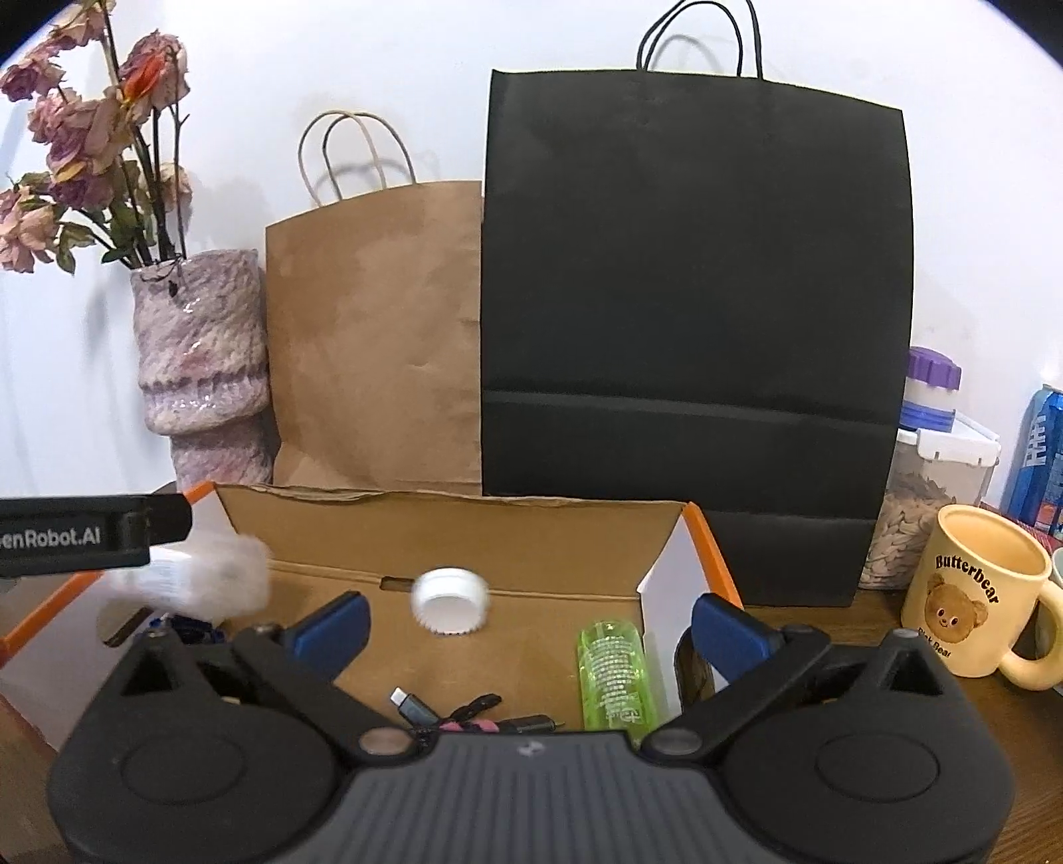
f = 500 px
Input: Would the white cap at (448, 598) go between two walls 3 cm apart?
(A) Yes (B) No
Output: B
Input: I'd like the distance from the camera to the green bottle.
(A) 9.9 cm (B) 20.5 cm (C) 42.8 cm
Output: B
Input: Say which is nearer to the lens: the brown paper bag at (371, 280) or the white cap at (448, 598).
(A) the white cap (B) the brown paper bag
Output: A
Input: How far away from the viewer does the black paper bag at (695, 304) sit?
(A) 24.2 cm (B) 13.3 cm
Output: A
